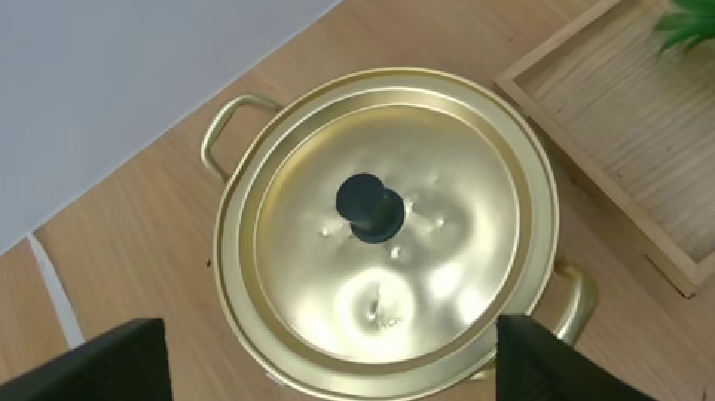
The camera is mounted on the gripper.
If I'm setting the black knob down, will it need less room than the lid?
Yes.
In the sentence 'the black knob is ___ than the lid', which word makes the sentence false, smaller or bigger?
Bigger.
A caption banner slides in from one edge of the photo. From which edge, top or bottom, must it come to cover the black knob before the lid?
Top.
